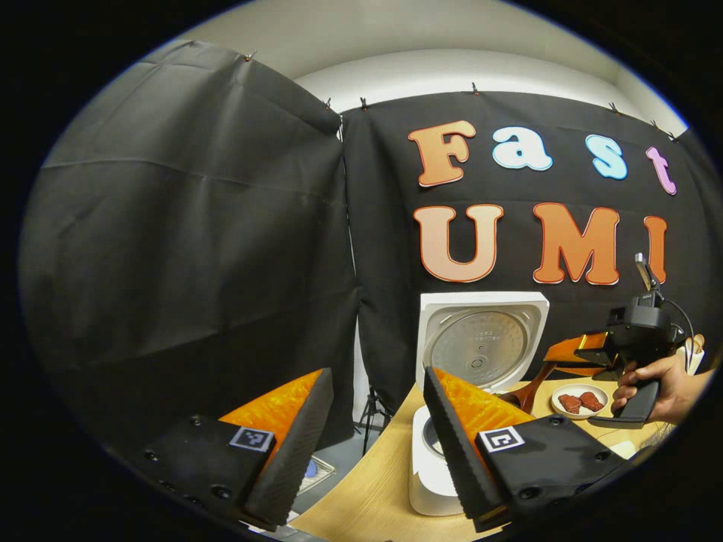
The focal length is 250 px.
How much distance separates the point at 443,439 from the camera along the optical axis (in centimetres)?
8.0

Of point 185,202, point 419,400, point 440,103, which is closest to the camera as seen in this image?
point 185,202

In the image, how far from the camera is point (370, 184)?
0.969 metres

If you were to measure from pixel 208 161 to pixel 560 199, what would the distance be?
1082mm

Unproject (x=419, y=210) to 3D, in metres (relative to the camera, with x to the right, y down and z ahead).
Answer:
(0.222, -0.270, 0.894)

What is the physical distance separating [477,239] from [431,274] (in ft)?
0.767

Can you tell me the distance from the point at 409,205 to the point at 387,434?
88.7cm

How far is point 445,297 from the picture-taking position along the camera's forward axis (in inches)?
14.67

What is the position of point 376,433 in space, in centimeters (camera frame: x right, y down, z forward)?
(7.4, 114.6, 117.9)

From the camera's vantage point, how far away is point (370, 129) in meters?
0.943

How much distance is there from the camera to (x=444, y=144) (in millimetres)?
815

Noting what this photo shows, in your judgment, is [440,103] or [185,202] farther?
[440,103]

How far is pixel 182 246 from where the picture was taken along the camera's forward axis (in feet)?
1.253

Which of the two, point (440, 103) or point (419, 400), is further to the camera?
point (440, 103)

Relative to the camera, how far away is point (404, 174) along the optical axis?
2.971 feet

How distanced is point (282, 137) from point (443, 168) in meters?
0.609

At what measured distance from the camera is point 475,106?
2.383 ft

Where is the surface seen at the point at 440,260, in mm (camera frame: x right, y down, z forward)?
(297, -47, 866)

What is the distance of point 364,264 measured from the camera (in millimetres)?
1021

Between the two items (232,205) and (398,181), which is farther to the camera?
(398,181)

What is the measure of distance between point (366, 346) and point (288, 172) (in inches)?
34.21

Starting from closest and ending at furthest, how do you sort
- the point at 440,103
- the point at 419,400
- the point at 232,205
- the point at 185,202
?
the point at 185,202 < the point at 232,205 < the point at 419,400 < the point at 440,103

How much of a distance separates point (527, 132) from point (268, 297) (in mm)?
1160
